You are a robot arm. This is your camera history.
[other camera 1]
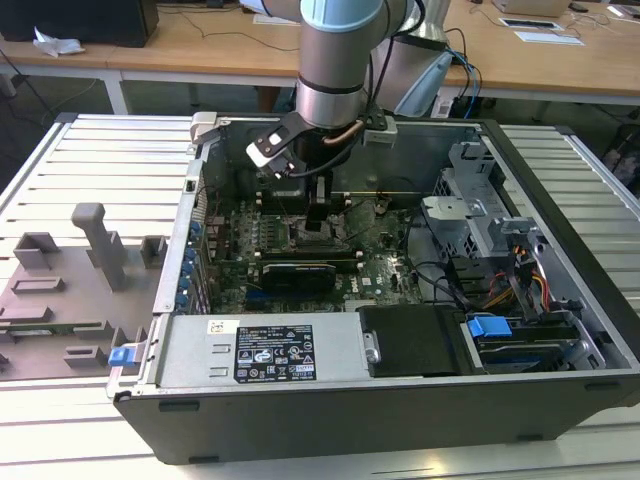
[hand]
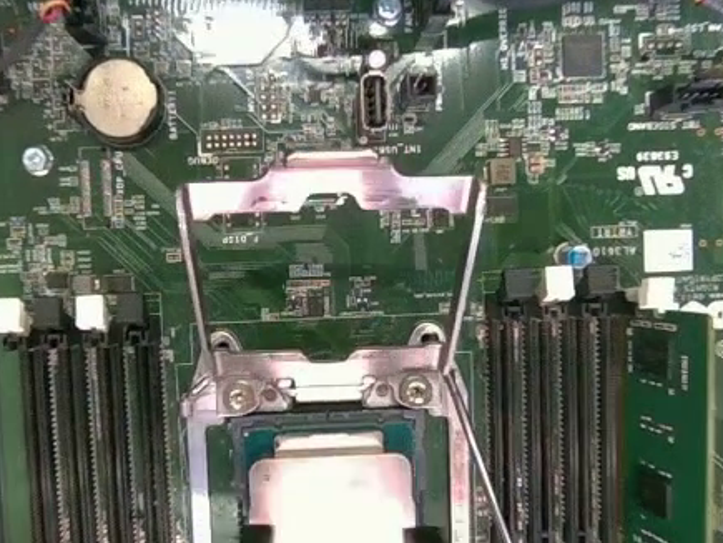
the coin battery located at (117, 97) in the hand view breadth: 2.4 cm
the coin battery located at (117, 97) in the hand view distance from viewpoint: 16.9 cm
